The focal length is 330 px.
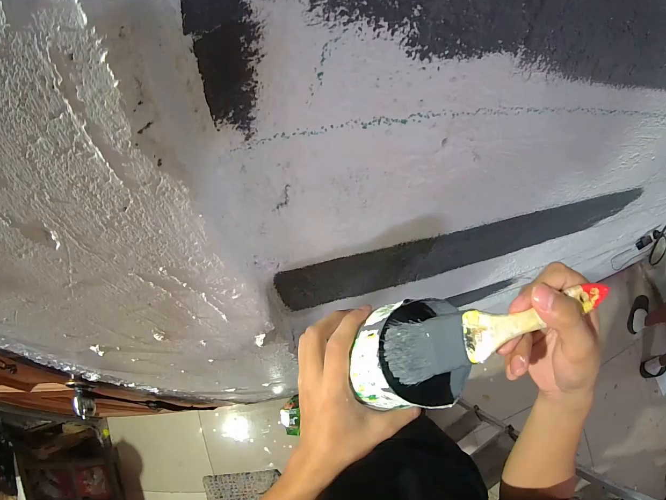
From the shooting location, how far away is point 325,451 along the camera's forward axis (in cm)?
24.5

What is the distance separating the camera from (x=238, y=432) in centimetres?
126.9

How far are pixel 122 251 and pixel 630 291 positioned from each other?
2659 mm

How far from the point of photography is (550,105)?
0.194 metres

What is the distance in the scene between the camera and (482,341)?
0.196 m

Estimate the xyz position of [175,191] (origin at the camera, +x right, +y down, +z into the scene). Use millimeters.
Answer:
(-73, -26, 139)

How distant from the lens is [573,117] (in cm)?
20.5

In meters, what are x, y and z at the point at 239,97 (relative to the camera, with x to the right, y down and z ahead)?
(-0.050, -0.077, 0.153)

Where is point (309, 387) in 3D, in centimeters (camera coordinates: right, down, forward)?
(-2.2, 11.6, 26.3)

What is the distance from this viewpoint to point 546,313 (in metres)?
0.178

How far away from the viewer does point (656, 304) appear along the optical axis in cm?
143.6

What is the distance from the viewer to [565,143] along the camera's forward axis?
235 millimetres

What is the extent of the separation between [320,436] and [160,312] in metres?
0.166

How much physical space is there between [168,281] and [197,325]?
0.322 ft

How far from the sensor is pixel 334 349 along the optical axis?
245mm

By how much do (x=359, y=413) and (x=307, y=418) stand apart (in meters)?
0.047
